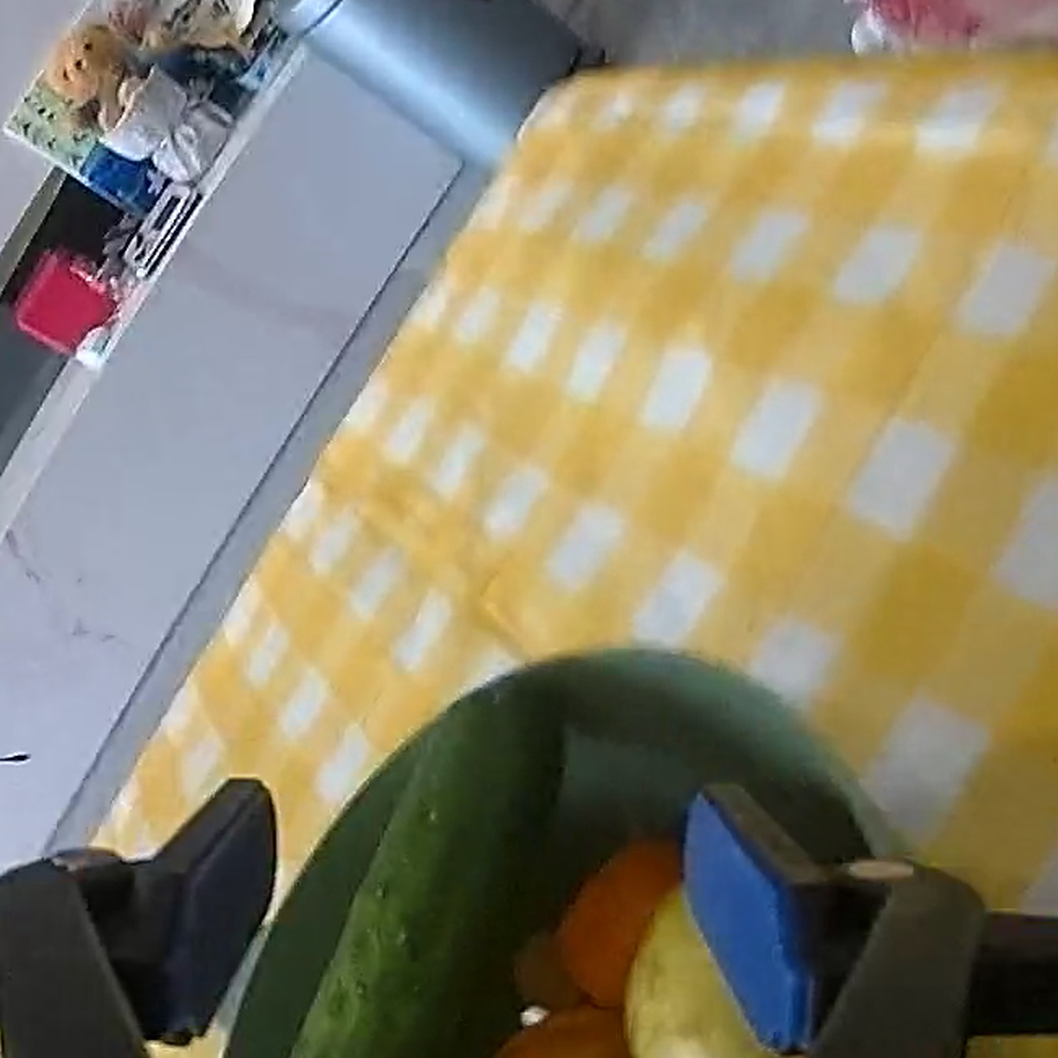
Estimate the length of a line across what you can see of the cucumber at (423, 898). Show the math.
Real span ≈ 4.1 cm
Edges: (366, 875), (524, 940)
Span in pixels = √((524 − 366)² + (940 − 875)²) = 171 px
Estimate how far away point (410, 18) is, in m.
1.483
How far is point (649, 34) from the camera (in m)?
1.567
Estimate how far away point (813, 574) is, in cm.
32.8
